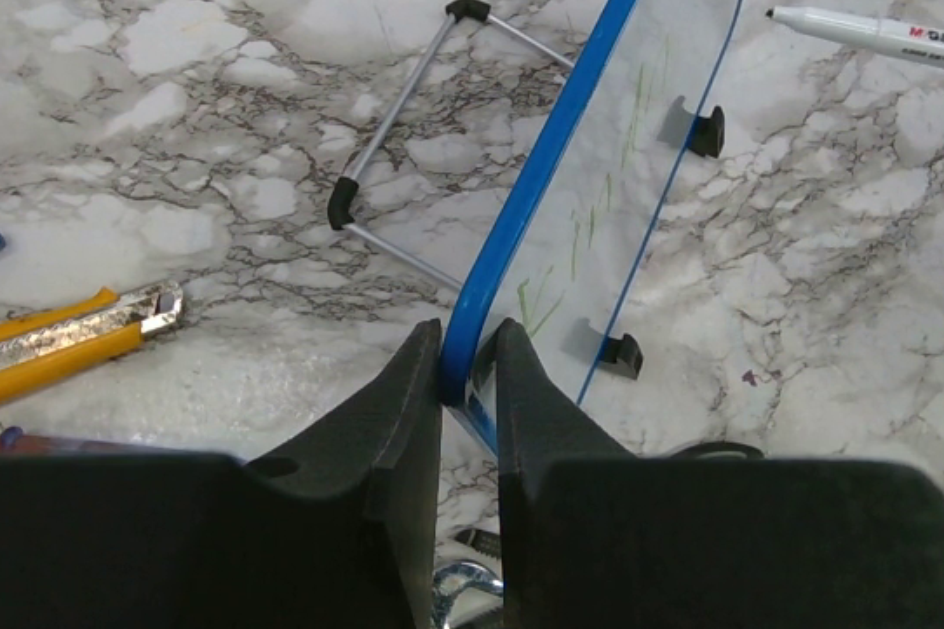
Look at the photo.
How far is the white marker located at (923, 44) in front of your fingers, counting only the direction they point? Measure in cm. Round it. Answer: Approximately 9 centimetres
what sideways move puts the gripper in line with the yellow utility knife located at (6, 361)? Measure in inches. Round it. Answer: Left 8 inches
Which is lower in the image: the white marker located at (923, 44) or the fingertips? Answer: The fingertips
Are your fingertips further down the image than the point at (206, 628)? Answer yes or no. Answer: No
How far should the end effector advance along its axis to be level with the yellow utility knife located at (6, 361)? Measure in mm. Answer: Approximately 62 millimetres
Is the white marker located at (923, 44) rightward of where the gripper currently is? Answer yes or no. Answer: Yes
